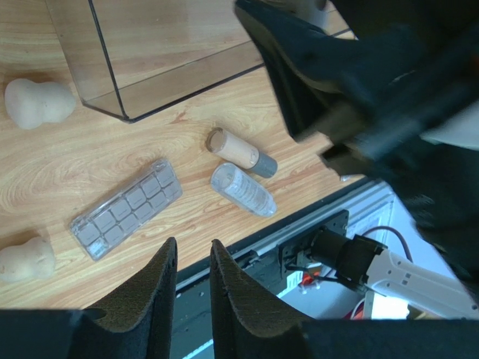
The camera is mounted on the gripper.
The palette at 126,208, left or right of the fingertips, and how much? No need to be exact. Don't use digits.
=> Left: eight centimetres.
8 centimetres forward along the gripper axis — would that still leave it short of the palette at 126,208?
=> Yes.
